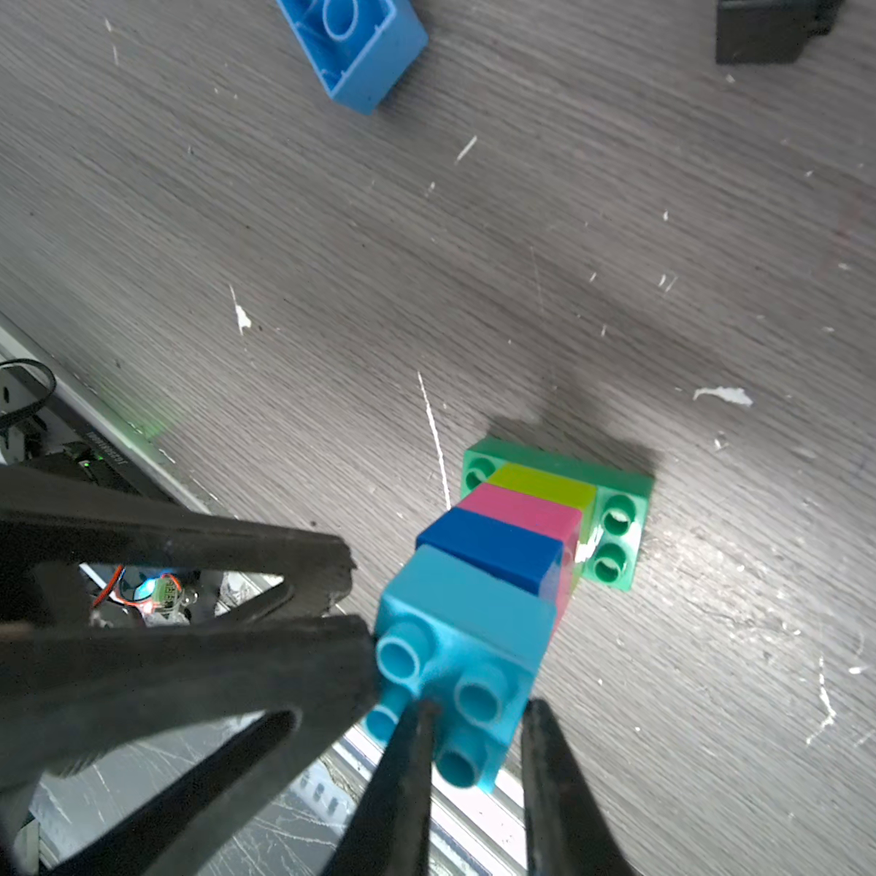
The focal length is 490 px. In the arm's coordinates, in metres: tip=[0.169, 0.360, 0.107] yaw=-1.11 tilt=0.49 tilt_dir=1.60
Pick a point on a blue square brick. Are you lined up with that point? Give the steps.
Blue square brick: pixel (520, 555)
Spot straight below the gripper: (490, 721)
Error right in the image ≈ -0.005 m (measured in the arm's xy plane; from this camera angle, the point appears right of the landing spot)
Error up in the image ≈ 0.021 m
Image right, in the arm's axes = (cos(yaw), sin(yaw)) = (cos(-1.11), sin(-1.11)) = (0.445, -0.896)
Image up, in the arm's axes = (-sin(yaw), cos(yaw)) = (0.896, 0.445)
Move = error right × image right + error up × image up = -0.005 × (0.445, -0.896) + 0.021 × (0.896, 0.445) = (0.017, 0.014) m
Goal = tip + move = (0.169, 0.360) + (0.017, 0.014) = (0.186, 0.374) m
Length of the move = √(0.017² + 0.014²) = 0.022 m
Lined up (within 0.02 m)? 0.022 ≥ 0.02, so no
